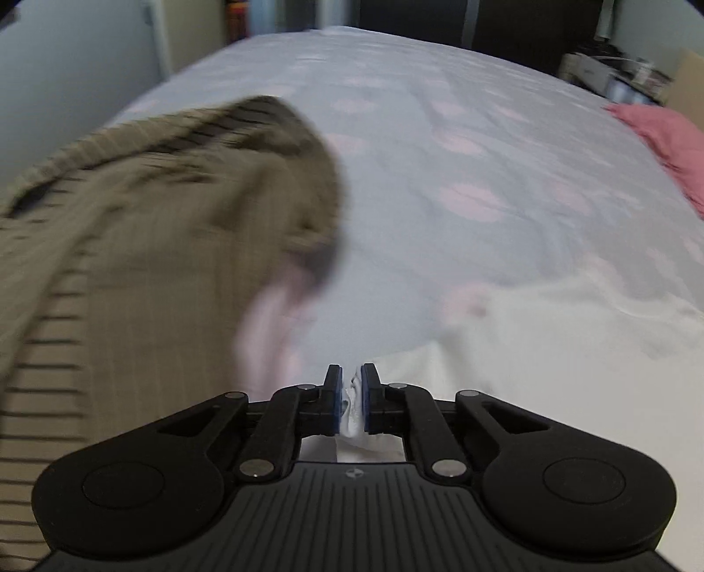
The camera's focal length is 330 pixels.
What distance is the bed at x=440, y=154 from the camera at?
The camera is 15.9 in from the bed at x=440, y=154.

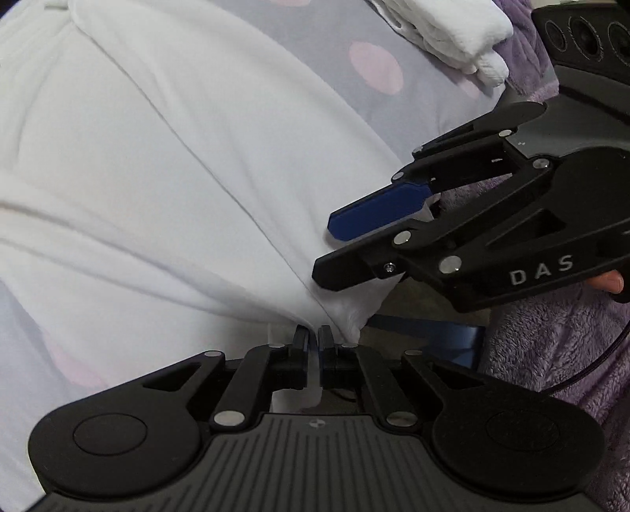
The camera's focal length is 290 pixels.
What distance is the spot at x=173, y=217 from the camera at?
The camera is 6.3 in from the spot at x=173, y=217.

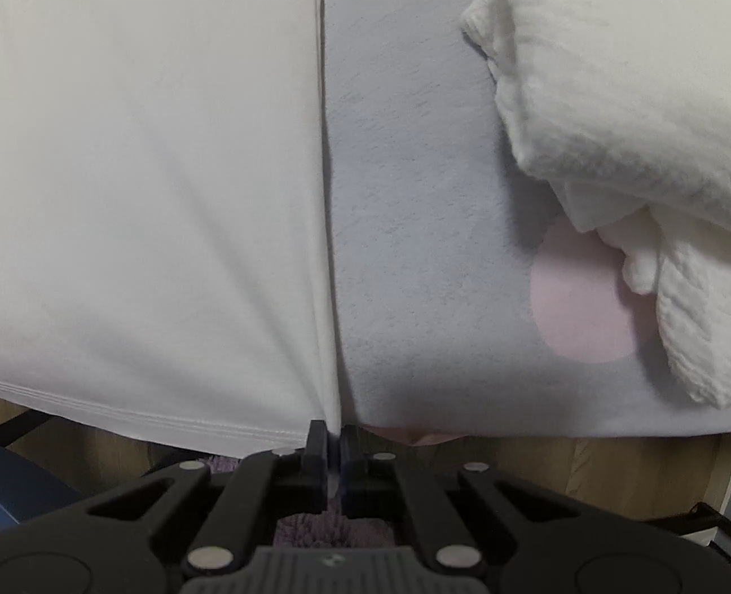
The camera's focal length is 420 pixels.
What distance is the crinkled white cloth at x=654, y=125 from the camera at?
The camera is 3.0 in from the crinkled white cloth at x=654, y=125.

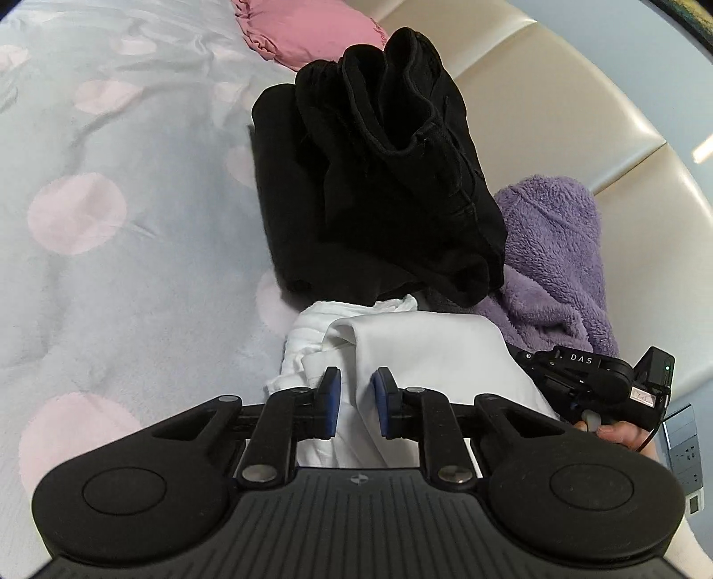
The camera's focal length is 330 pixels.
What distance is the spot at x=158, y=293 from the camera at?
The camera is 6.8 in from the spot at x=158, y=293.

